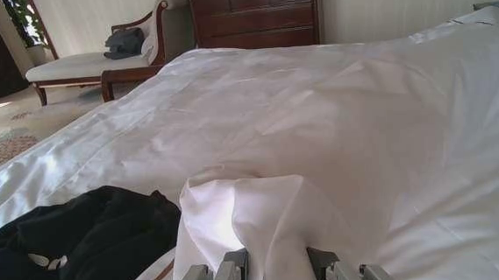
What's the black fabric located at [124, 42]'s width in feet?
1.2

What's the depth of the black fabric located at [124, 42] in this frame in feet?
11.0

